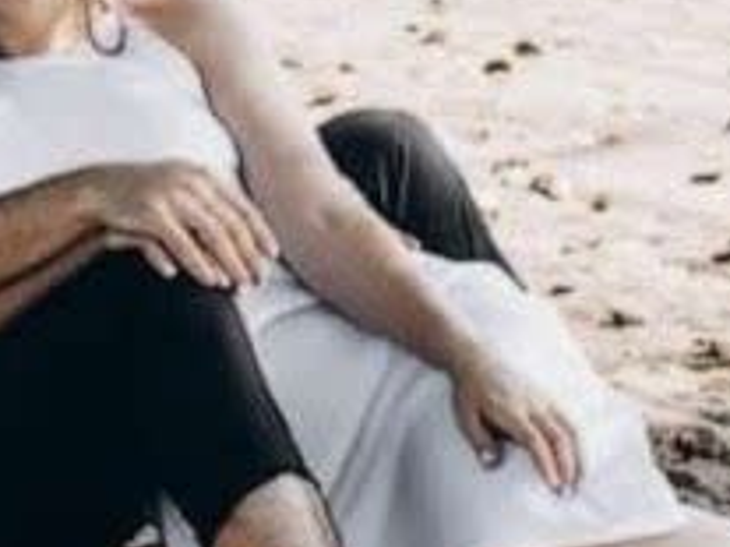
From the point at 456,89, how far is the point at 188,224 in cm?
429

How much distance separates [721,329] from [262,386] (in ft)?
7.67

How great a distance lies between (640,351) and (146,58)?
1.86 m

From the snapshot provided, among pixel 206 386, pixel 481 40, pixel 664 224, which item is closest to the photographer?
pixel 206 386

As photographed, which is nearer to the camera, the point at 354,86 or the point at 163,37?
the point at 163,37

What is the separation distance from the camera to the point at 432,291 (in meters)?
4.51

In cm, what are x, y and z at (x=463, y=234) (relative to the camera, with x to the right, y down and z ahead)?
(15, -6, 480)

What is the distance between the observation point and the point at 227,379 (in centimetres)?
412

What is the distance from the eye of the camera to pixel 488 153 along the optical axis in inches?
304

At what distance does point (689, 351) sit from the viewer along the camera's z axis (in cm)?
622

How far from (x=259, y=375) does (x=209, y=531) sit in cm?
23

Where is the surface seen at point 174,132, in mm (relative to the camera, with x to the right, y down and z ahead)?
(-284, -211, 4564)

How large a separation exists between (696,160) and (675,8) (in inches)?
66.2

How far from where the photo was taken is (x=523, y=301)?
4.63m

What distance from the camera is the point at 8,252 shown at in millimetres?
4134

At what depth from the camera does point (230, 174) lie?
4.63 metres

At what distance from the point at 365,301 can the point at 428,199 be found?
0.30 m

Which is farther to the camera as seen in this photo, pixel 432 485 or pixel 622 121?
pixel 622 121

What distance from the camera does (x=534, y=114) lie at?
8085 millimetres

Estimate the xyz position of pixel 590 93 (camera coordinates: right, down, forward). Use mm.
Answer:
(604, -483, 8311)

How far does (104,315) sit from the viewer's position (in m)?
4.17

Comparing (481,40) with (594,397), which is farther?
(481,40)

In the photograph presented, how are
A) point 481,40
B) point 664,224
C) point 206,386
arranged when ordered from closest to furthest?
point 206,386, point 664,224, point 481,40
